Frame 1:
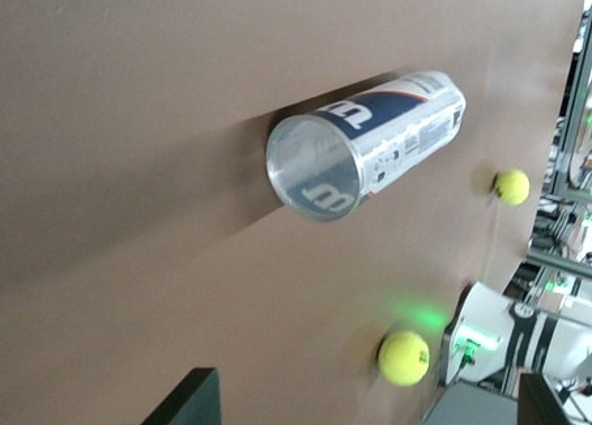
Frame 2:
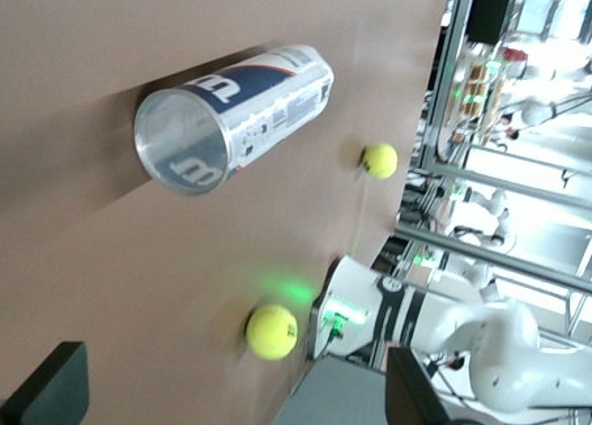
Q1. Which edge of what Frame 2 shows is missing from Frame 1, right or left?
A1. right

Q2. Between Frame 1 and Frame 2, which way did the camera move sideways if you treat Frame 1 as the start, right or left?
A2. right

